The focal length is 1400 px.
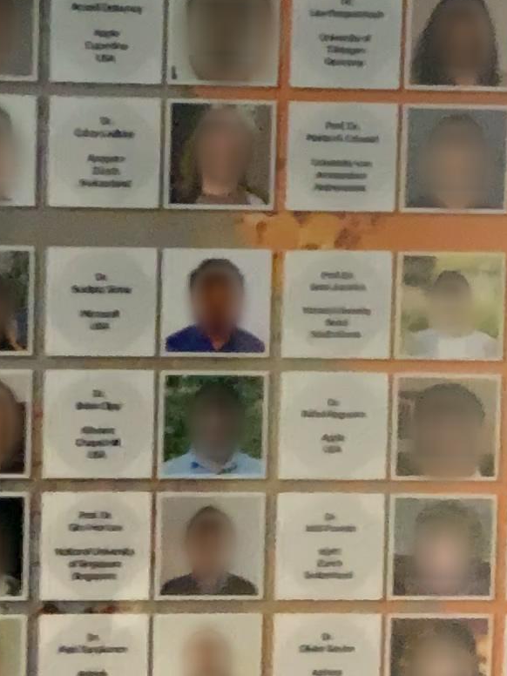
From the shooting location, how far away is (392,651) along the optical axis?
0.97m

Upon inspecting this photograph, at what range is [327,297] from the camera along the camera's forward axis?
2.99 feet

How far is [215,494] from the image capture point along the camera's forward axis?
931mm

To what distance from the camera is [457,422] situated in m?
0.94

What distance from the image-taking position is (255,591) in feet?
3.11

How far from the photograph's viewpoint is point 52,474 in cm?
92

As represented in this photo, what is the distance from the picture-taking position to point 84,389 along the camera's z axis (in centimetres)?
91
